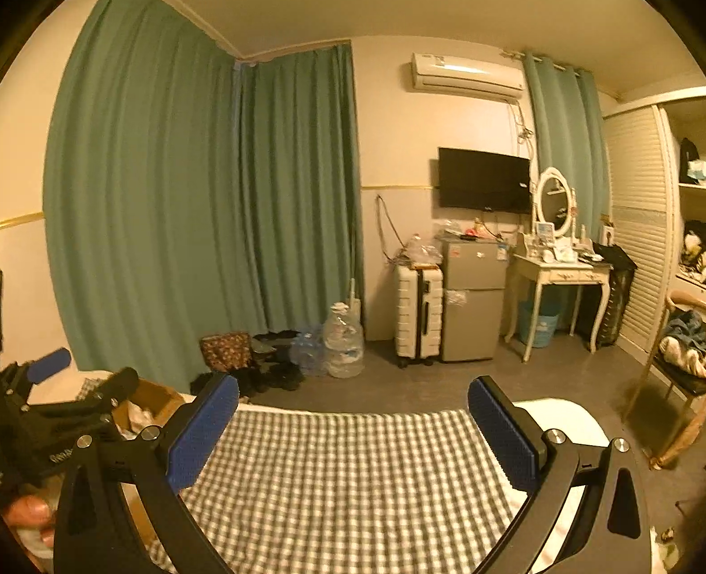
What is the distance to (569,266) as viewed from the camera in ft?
4.589

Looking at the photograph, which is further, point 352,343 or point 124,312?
point 352,343

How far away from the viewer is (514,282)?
5.987 feet

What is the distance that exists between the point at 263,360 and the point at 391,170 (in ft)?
5.214

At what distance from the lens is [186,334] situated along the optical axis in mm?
1370

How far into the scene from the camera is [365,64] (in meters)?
1.634

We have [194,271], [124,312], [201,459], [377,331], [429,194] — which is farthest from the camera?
[377,331]

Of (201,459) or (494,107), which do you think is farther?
(494,107)

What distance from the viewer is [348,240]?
2026 mm

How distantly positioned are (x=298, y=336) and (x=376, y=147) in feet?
4.712

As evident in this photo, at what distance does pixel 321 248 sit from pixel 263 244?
46.9 centimetres

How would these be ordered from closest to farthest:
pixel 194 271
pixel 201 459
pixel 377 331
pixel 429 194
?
pixel 201 459 → pixel 194 271 → pixel 429 194 → pixel 377 331

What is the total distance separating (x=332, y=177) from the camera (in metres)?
1.941

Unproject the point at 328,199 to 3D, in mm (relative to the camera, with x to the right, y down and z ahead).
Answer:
(-183, -642, 1971)

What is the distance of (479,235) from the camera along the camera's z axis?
1669mm

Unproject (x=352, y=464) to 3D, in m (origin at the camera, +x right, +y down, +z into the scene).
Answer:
(-0.001, 0.305, 0.408)

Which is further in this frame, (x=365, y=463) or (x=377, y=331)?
(x=377, y=331)

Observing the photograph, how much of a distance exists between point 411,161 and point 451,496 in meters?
1.943

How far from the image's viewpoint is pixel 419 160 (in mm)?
1794

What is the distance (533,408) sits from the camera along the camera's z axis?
46.0 cm

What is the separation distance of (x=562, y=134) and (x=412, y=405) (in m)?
2.282

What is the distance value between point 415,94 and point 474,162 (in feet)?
2.234

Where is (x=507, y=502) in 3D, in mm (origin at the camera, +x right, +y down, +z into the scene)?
(237, 326, 275)
